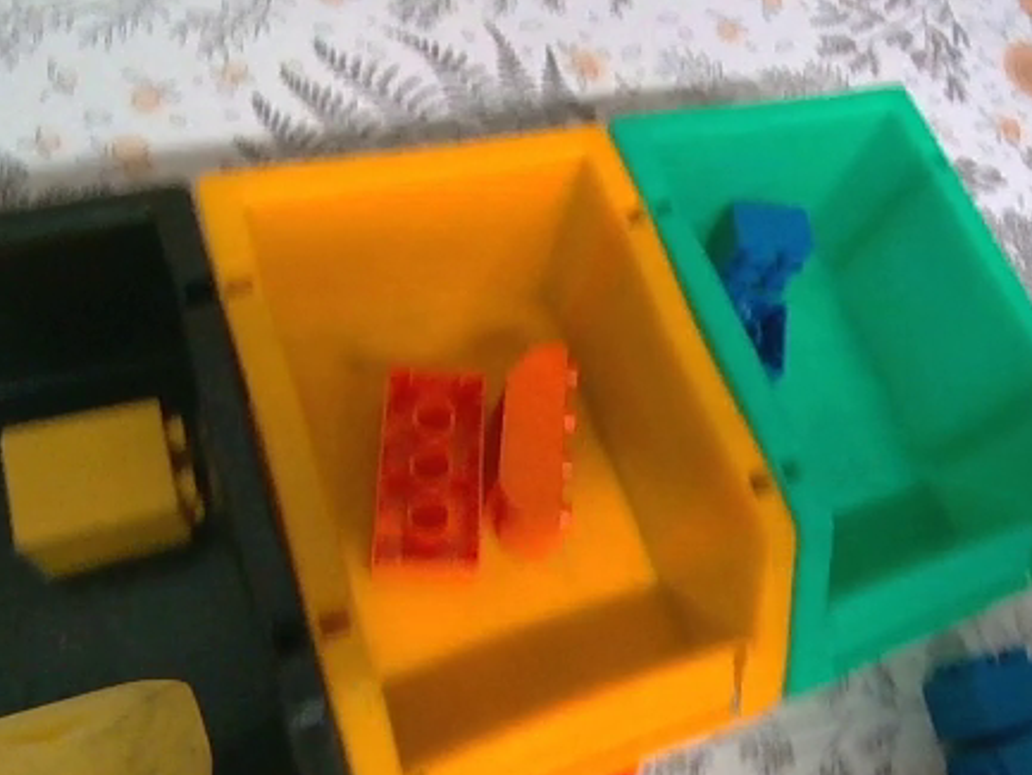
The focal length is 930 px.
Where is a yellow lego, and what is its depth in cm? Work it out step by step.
Pixel: (101, 478)
Endpoints: (86, 411), (114, 559)
Size in pixels = √((114 - 86)² + (559 - 411)²) = 151 px
True size ≈ 4.3 cm
Depth = focal length × true size / size in pixels = 930 × 4.3 / 151 = 26.5 cm
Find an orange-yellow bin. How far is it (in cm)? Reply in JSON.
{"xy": [504, 685], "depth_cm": 28.1}
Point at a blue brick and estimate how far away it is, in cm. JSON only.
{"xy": [985, 697], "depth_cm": 29.6}
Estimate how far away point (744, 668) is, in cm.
26.2
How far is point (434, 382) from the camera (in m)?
0.294
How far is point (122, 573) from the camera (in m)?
0.265
